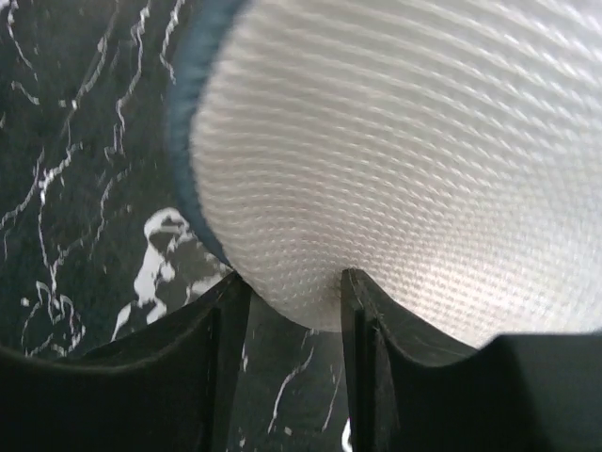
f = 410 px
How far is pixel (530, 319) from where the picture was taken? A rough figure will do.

It's 16 centimeters away.

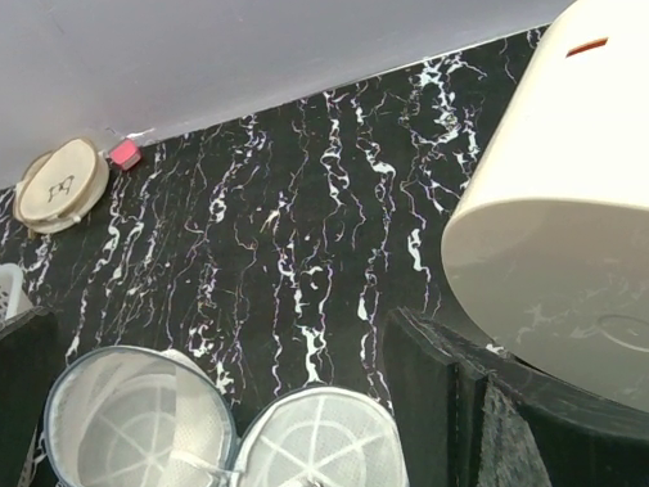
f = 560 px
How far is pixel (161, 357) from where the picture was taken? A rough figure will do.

It's 48 centimeters away.

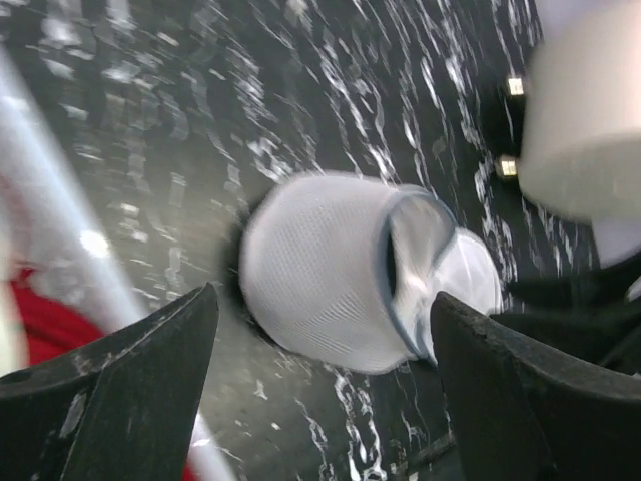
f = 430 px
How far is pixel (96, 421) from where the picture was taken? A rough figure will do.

It's 7 centimeters away.

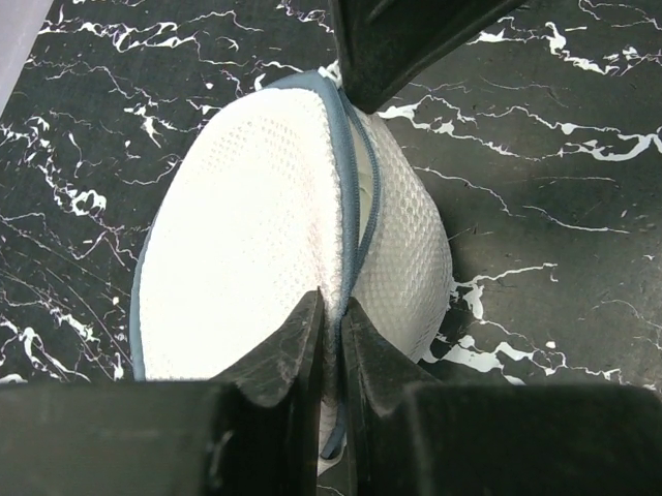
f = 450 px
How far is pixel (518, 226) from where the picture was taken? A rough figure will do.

It's 25 centimeters away.

